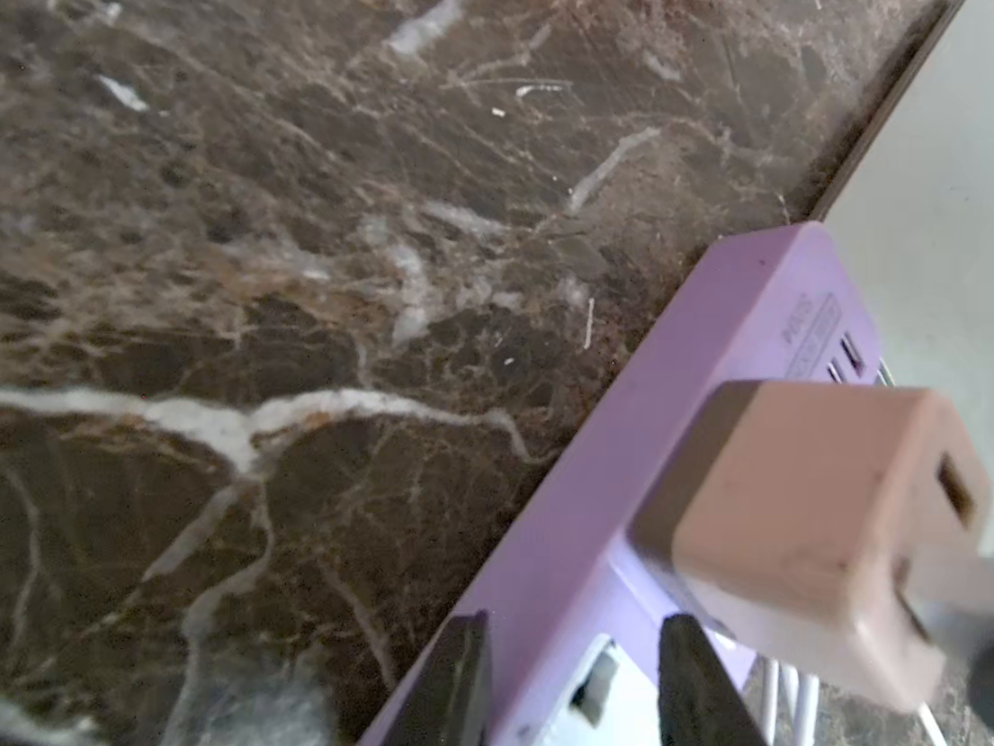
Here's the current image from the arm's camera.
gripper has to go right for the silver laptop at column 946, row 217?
yes
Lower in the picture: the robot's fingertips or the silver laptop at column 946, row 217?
the robot's fingertips
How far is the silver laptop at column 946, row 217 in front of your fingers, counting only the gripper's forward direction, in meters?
around 0.176m
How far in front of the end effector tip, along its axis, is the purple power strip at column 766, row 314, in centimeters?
around 6.4cm
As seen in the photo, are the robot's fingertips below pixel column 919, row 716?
no
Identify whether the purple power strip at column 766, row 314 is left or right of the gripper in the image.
right
